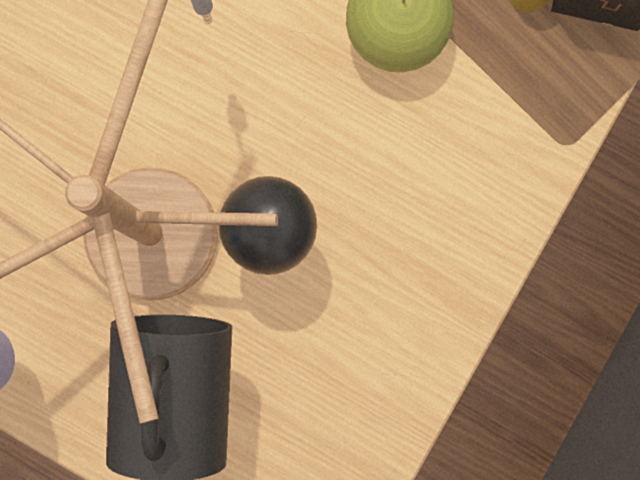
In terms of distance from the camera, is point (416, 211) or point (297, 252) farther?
point (416, 211)

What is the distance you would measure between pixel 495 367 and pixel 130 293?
3.098 feet

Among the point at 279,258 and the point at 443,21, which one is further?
the point at 443,21

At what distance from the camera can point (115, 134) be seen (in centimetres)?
55.8

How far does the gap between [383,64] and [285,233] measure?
164 mm

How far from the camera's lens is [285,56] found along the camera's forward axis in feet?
2.58

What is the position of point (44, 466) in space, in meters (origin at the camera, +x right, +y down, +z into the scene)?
(-0.427, 0.351, 1.574)

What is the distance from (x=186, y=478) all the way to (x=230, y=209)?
0.17 m

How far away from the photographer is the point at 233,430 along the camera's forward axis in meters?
0.76

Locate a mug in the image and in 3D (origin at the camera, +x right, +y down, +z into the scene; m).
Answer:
(182,404), at (-0.083, 0.099, 0.612)

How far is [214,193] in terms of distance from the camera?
0.78 metres

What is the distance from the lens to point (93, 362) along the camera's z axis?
2.504 ft

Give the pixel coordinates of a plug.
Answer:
[203,9]

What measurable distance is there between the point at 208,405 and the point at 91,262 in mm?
190

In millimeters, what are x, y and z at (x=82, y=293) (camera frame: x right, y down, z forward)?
(-180, 40, 768)

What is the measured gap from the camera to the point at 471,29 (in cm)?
78.5

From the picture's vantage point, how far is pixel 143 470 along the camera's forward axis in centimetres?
61.4

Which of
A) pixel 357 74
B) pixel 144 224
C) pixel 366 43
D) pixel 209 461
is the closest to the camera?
pixel 209 461

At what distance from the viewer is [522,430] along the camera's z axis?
1.58m
